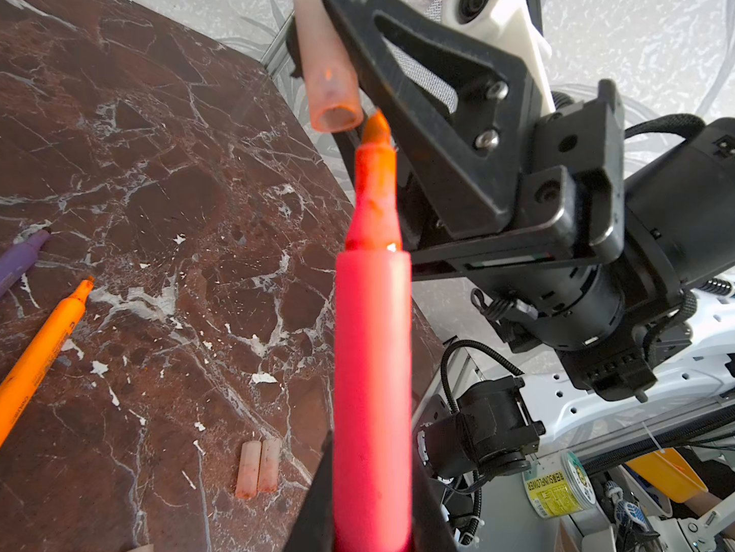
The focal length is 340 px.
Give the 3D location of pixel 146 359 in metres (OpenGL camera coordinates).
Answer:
(-0.174, -0.061, -0.272)

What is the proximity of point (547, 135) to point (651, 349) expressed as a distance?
0.15m

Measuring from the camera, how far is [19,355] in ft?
0.72

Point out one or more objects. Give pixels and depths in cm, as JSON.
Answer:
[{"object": "cap", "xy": [330, 77], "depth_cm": 9.1}, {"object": "table", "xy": [152, 177], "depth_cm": 36.6}, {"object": "orange pen", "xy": [28, 367], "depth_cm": 21.0}, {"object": "pink pen", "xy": [372, 360], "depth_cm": 6.1}]

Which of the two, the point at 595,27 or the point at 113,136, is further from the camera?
the point at 595,27

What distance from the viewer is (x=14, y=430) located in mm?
202

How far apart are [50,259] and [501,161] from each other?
320mm

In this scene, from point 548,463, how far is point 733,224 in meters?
0.58

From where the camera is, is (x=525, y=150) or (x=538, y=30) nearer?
(x=525, y=150)

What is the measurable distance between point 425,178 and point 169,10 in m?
0.72

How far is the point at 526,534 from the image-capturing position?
529mm

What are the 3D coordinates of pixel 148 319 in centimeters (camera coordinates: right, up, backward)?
(-18.3, -3.4, -28.9)

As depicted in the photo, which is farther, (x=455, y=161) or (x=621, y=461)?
(x=621, y=461)

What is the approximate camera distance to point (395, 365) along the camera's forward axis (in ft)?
0.20

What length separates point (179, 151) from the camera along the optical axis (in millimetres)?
418

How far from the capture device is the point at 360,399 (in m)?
0.06

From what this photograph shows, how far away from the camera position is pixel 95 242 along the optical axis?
0.952ft

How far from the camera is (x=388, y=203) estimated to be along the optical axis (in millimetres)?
66
